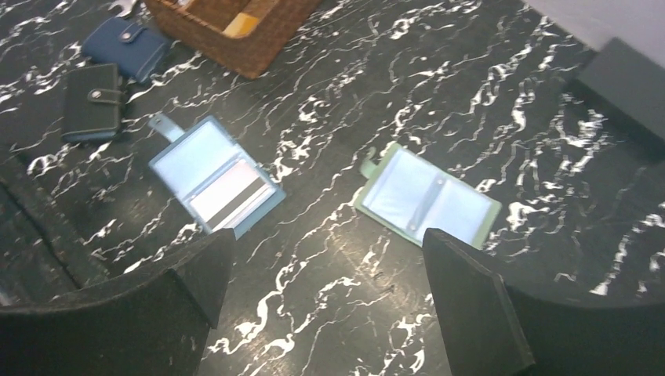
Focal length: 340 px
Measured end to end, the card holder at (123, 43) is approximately 11 cm.
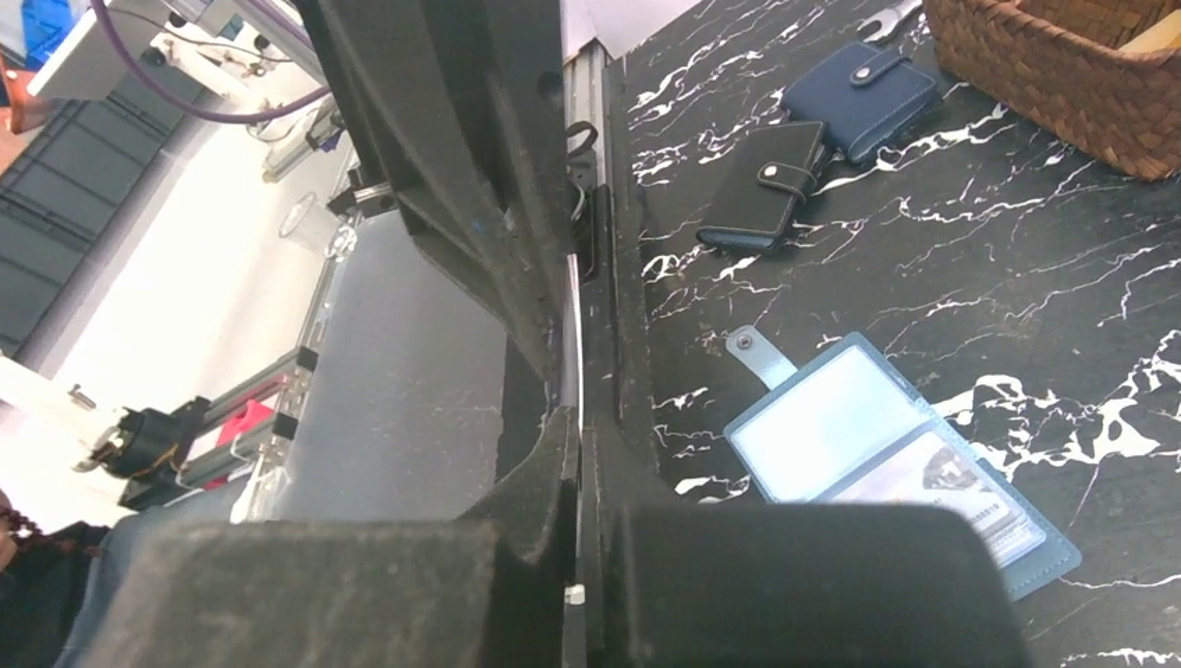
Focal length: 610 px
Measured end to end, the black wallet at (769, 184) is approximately 11 cm.
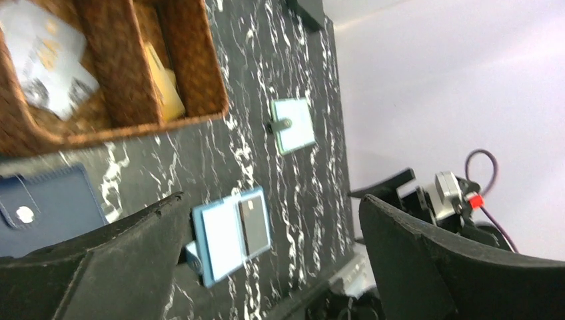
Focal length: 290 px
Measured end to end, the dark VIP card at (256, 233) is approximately 9 cm.
